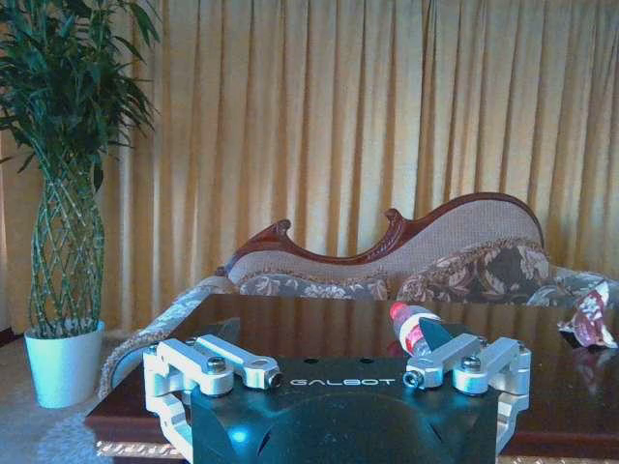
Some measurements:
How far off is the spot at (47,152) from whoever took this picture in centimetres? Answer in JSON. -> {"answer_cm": 170}
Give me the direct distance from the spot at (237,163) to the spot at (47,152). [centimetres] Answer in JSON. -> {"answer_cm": 102}
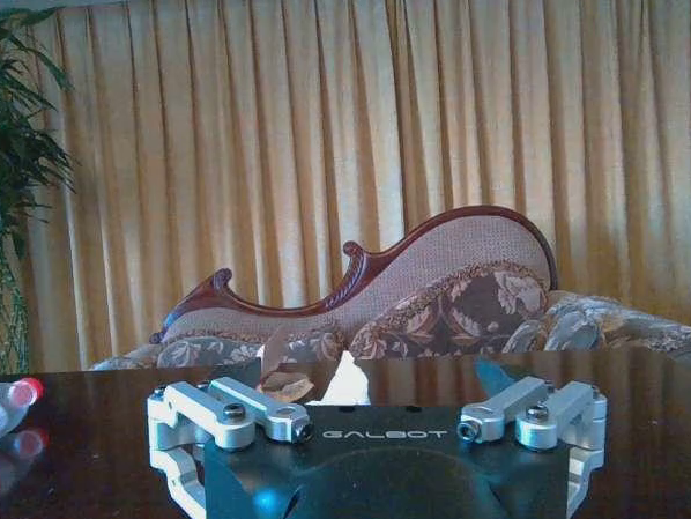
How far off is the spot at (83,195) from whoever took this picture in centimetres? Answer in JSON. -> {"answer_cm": 251}
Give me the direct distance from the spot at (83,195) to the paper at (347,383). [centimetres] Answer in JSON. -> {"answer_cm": 257}
